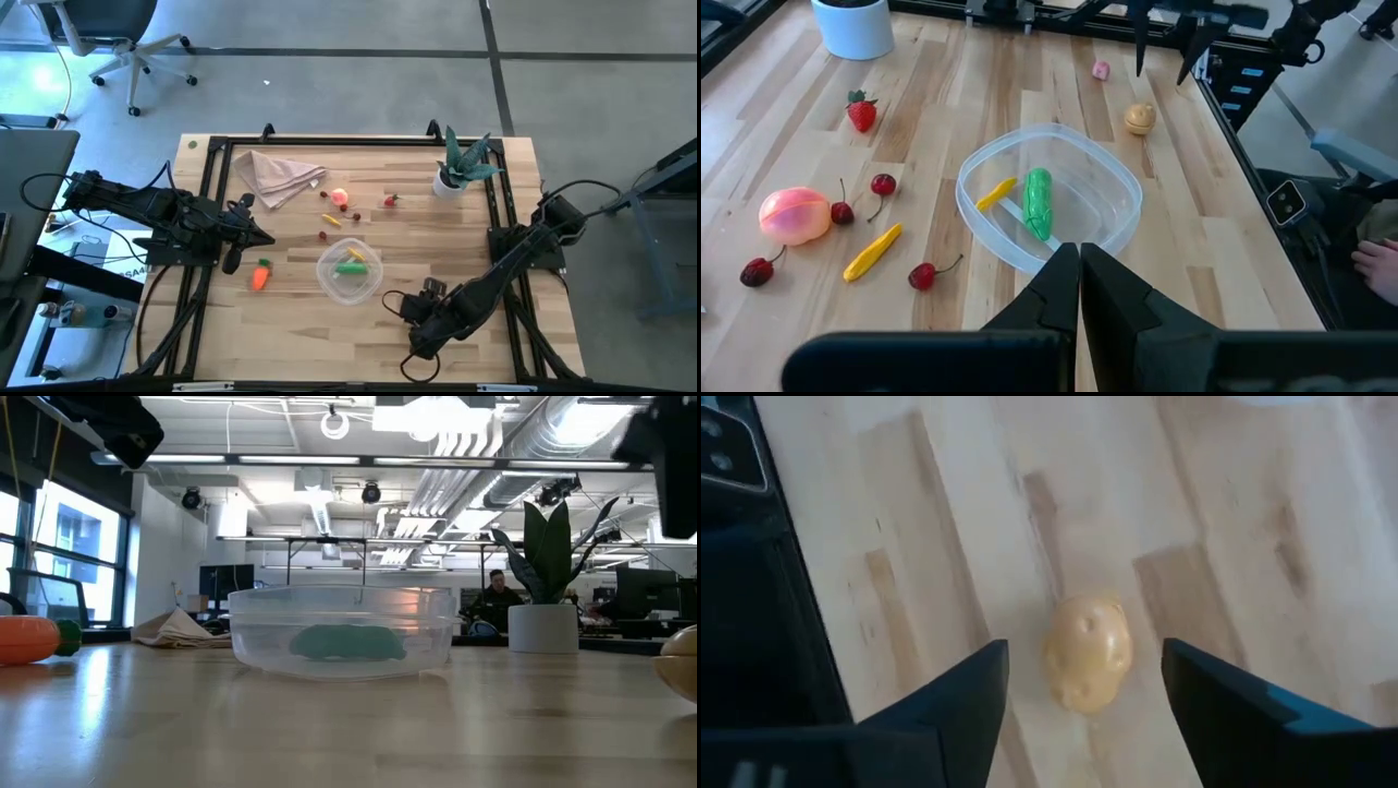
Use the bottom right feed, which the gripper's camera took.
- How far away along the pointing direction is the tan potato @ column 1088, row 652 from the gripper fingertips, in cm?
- 5.0 cm
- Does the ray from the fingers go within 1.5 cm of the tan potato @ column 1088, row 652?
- no
